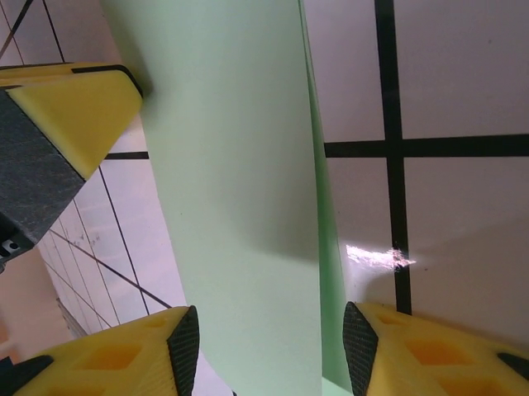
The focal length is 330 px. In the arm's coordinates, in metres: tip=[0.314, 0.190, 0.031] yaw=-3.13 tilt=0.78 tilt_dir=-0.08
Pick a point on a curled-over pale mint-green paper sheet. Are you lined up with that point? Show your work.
Curled-over pale mint-green paper sheet: pixel (219, 65)
Going straight down, the gripper lands at: (315, 288)
Offset right in the image ≈ -0.037 m
Offset up in the image ≈ 0.068 m
Image right, in the arm's axes = (cos(yaw), sin(yaw)) = (cos(-3.13), sin(-3.13)) = (-1.000, -0.012)
Image up, in the arm's axes = (-sin(yaw), cos(yaw)) = (0.012, -1.000)
Move = offset right · image right + offset up · image up = -0.037 · (-1.000, -0.012) + 0.068 · (0.012, -1.000) = (0.038, -0.068) m
Goal = tip + move = (0.314, 0.190) + (0.038, -0.068) = (0.352, 0.122) m
Length of the move = √(0.038² + (-0.068)²) = 0.078 m
Lined up (within 0.02 m)? 0.078 ≥ 0.02, so no
